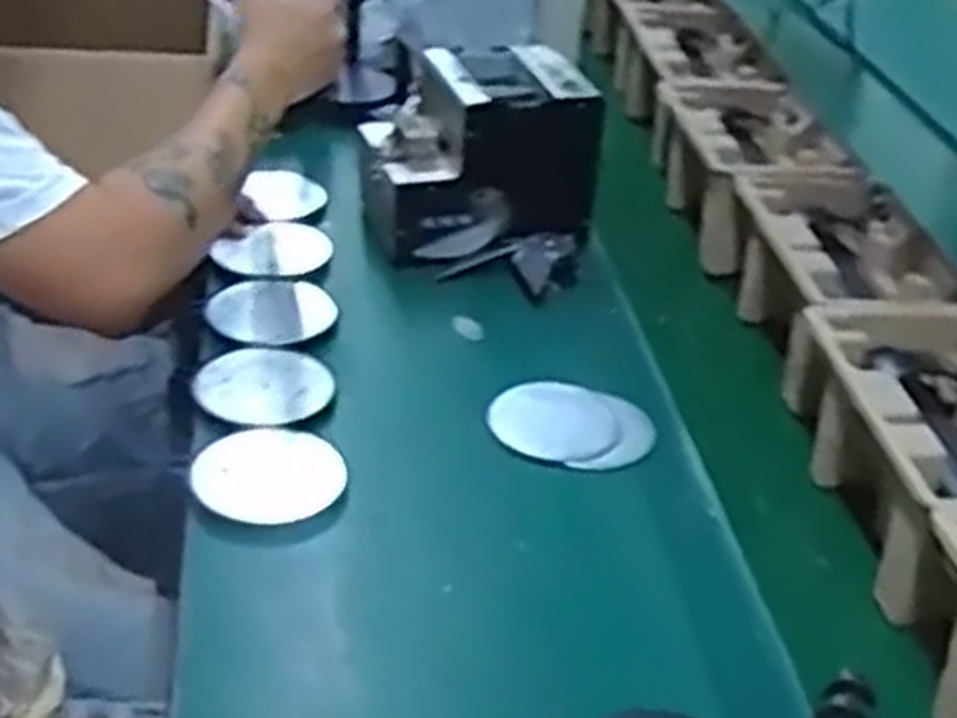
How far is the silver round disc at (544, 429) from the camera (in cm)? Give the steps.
Edges: (487, 411), (619, 437)
Actual size ≈ 9.7 cm
Size in the image = √((619 − 487)² + (437 − 411)²) = 135 px
Focal length ≈ 1230 px
Depth = focal length × actual size ÷ size in the image = 1230 × 9.7 ÷ 135 = 88.4 cm
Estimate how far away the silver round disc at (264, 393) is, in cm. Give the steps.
Edges: (191, 388), (336, 388)
Actual size ≈ 10.4 cm
Size in the image = 336 − 191 = 145 px
Depth = focal length × actual size ÷ size in the image = 1230 × 10.4 ÷ 145 = 88.2 cm
